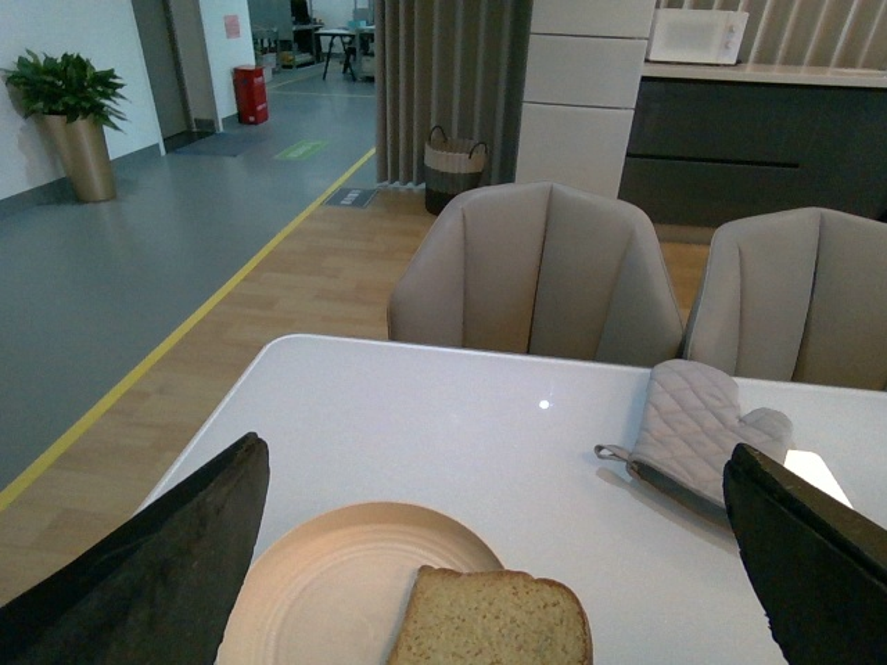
Given the wrist camera frame, should the end effector be moved up or down to point directly at the plate @ x=325, y=596?
A: down B: up
-> A
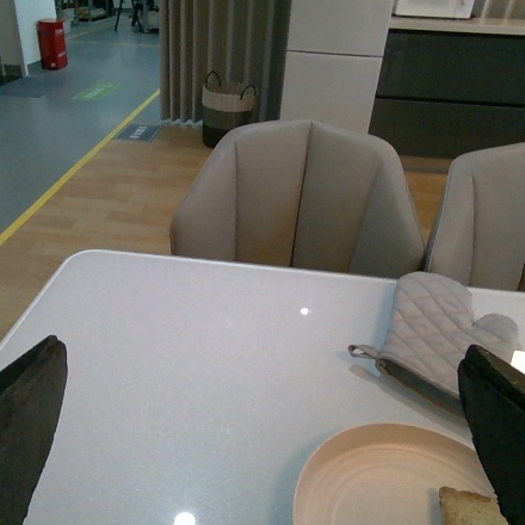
Given the wrist camera frame, should the end effector be moved up or down to point directly at the plate @ x=372, y=481?
A: up B: down
-> B
